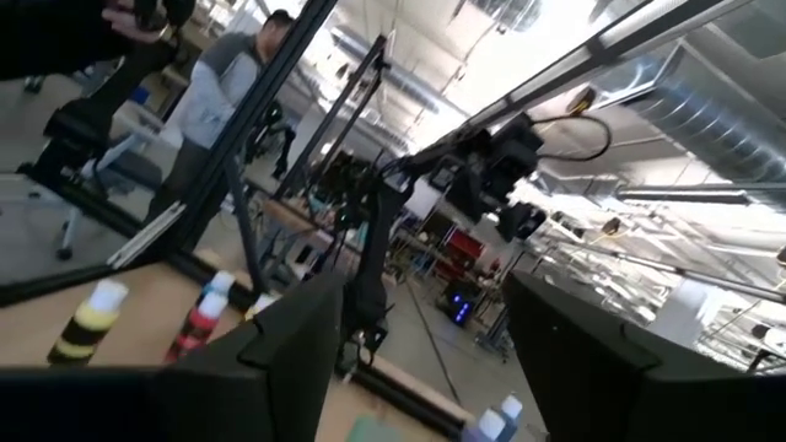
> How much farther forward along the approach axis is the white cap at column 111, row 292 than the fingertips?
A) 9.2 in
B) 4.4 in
A
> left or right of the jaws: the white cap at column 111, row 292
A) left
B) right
A
